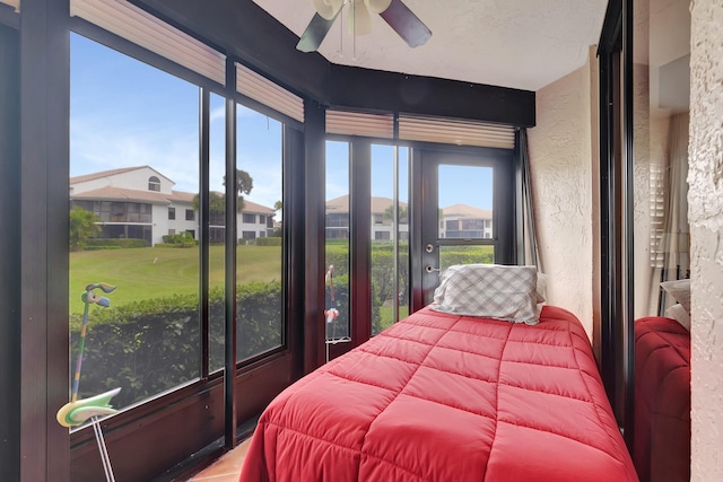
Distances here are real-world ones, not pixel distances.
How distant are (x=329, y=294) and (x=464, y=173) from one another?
1.66m

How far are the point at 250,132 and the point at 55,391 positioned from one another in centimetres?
167

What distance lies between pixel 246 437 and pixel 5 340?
1.33 meters

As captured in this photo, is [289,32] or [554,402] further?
[289,32]

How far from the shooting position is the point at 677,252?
0.84 m

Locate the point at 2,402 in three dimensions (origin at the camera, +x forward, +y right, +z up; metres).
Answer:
(1.17, -1.24, -0.56)

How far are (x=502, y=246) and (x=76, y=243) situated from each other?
3.03 metres

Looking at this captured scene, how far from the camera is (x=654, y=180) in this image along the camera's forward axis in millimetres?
1043

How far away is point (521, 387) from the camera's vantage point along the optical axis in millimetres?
1247

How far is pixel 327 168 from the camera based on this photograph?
2.80 meters

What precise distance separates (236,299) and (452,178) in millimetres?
2129

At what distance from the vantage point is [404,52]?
2.46m

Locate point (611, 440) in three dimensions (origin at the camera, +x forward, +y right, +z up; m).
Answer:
(0.93, 0.69, -0.55)

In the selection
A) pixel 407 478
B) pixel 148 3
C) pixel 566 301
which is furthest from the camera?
pixel 566 301

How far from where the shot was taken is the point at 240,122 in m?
2.18

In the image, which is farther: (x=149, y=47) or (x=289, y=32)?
(x=289, y=32)

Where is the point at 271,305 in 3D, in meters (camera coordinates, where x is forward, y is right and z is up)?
(2.46, -0.65, -0.47)

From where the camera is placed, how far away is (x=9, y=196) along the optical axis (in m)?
1.16

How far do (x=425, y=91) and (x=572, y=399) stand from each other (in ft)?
8.14

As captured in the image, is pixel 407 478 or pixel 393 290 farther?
pixel 393 290

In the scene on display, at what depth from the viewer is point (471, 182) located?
3.14 metres

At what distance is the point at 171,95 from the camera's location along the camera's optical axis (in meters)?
1.83

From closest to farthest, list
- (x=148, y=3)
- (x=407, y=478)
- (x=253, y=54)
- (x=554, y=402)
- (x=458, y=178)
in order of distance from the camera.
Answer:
(x=407, y=478) → (x=554, y=402) → (x=148, y=3) → (x=253, y=54) → (x=458, y=178)
